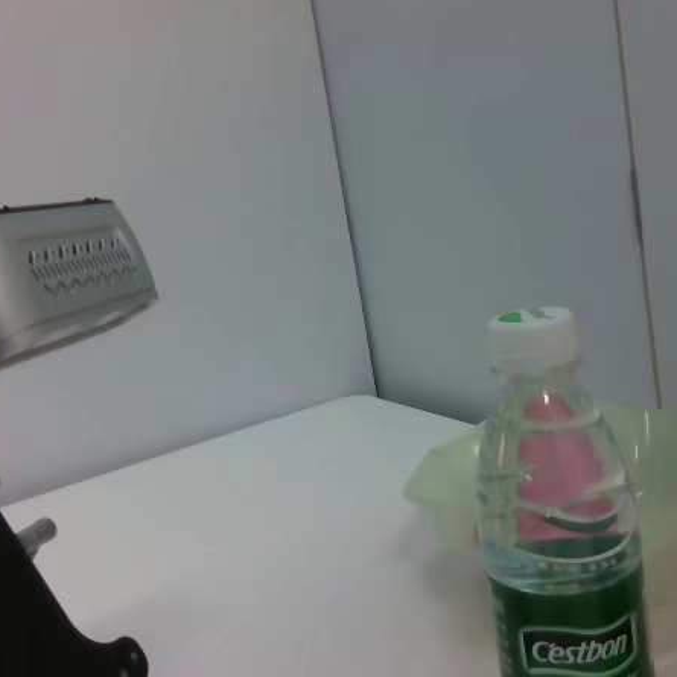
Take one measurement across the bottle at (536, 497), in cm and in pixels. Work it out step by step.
Real size ≈ 5.7 cm
Edge pixels: (480, 503), (633, 489)
Apparent size = √((633 - 480)² + (503 - 489)²) = 154 px
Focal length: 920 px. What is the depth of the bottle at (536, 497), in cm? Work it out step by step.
Depth = focal length · real size / apparent size = 920 · 5.7 / 154 = 34.1 cm
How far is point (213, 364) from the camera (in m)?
0.908
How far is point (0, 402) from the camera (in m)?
0.808
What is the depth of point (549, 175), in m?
0.684
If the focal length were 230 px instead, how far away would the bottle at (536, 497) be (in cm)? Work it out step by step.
Depth = focal length · real size / apparent size = 230 · 5.7 / 154 = 8.5 cm
